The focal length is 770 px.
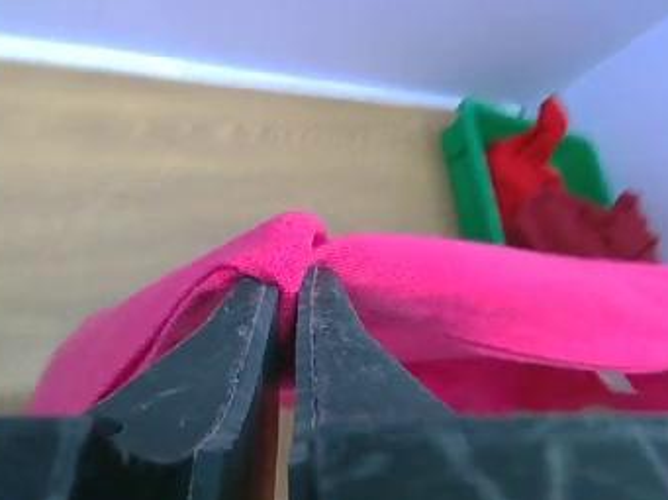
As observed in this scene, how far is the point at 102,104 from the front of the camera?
0.688m

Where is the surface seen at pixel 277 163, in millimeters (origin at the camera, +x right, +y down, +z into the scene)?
(-59, -89, 782)

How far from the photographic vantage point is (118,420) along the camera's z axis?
7.6 centimetres

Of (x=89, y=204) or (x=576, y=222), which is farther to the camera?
(x=576, y=222)

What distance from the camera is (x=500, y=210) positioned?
0.878 m

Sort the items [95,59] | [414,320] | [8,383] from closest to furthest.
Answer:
[414,320], [8,383], [95,59]

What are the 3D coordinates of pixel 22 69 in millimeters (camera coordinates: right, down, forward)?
(-273, -157, 654)

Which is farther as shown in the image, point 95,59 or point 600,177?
point 600,177

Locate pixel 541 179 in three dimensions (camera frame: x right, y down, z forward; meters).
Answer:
(0.253, -0.087, 0.934)

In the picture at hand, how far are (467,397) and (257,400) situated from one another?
0.124 meters

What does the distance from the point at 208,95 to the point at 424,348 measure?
0.620 m

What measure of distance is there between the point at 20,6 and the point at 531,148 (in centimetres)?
62.1

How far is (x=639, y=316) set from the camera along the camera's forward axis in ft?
0.672

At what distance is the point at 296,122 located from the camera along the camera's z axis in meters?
0.821

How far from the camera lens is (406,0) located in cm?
76.6

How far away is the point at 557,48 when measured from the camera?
0.956m

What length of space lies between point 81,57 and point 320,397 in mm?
676

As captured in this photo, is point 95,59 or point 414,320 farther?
point 95,59

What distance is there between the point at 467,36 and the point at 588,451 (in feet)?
2.895

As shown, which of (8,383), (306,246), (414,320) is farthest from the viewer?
(8,383)

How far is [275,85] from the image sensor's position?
82.5 centimetres

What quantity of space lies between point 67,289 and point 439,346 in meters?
0.473

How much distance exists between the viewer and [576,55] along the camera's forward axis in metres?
0.987
